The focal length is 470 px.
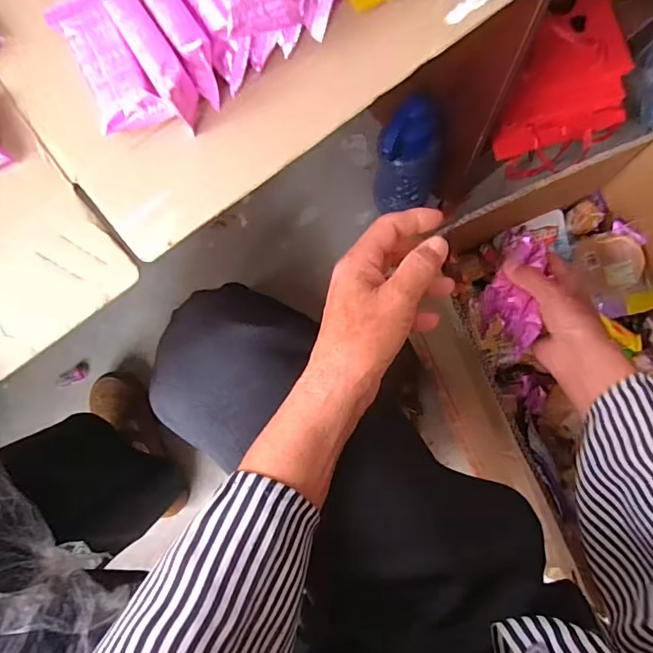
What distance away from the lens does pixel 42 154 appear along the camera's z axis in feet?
1.128

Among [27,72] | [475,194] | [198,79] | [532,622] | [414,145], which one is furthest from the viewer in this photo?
[475,194]

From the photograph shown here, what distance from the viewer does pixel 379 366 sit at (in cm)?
26.5

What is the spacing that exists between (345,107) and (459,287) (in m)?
0.288

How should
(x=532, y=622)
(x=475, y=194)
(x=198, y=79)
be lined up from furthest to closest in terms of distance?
(x=475, y=194) > (x=198, y=79) > (x=532, y=622)

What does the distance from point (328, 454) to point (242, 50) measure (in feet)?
0.842

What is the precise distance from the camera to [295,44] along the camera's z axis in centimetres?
33.8

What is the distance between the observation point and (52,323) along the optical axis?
1.149 feet

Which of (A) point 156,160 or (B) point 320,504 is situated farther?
(A) point 156,160

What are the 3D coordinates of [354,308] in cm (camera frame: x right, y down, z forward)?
(1.7, -0.9, 27.2)

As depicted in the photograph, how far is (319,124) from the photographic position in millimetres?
341

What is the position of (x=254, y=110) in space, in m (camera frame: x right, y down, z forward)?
(-0.048, -0.143, 0.342)

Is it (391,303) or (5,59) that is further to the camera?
(5,59)

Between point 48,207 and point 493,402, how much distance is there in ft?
1.337

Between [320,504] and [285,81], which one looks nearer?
[320,504]

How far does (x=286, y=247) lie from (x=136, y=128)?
0.511m

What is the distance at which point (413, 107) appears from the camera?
24.64 inches

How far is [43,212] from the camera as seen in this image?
33.8 centimetres

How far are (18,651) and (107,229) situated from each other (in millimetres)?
289

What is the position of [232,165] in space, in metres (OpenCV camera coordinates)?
(-0.063, -0.107, 0.341)

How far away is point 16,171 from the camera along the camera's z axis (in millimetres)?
339

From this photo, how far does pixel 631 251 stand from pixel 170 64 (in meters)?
0.543

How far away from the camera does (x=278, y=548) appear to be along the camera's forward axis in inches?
9.39
